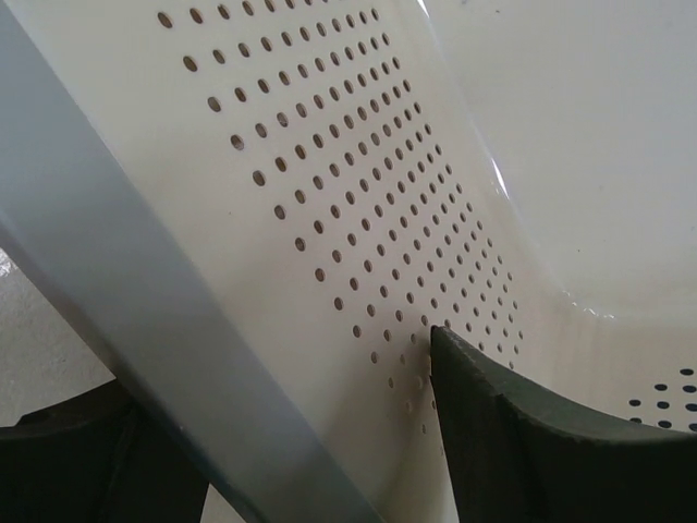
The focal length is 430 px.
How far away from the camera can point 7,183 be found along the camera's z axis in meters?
0.067

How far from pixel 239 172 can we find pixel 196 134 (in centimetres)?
1.3

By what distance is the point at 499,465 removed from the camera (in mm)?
81

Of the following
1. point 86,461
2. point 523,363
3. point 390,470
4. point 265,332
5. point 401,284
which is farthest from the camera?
point 523,363

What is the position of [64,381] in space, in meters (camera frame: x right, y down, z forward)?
(-0.109, 0.044, 0.158)

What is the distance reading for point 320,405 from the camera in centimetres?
10.7

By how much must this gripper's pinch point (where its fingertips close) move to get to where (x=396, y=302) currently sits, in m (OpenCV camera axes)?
(0.022, -0.012, -0.008)

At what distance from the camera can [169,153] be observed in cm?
9.4

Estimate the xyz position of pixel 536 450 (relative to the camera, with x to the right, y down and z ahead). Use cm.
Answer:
(2.8, 2.9, 6.5)

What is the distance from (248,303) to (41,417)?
0.144 ft

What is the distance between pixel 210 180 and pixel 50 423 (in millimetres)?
58

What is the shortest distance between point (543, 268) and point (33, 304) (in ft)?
0.745

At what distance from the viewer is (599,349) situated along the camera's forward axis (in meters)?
0.214

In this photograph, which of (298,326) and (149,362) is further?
(298,326)

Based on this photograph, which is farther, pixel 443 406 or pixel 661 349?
pixel 661 349

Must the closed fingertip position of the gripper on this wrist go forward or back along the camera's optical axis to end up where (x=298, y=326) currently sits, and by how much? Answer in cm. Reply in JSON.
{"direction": "back", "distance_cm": 3.8}

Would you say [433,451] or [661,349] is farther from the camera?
[661,349]

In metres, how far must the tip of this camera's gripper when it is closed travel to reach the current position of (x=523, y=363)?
0.097

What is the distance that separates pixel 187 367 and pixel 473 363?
0.067 m

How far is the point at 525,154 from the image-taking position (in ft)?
0.673

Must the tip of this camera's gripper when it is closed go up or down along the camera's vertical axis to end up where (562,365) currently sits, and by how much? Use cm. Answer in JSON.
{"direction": "down", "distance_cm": 2.5}

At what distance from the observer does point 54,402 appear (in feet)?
0.515

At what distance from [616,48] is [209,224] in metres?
0.177

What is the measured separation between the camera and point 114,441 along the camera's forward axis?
7.2 centimetres

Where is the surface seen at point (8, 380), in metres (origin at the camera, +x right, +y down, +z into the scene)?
(-0.125, 0.042, 0.151)

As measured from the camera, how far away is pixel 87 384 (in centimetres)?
16.1

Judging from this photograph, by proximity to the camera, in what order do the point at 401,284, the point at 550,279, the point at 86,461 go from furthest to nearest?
the point at 550,279 > the point at 401,284 > the point at 86,461
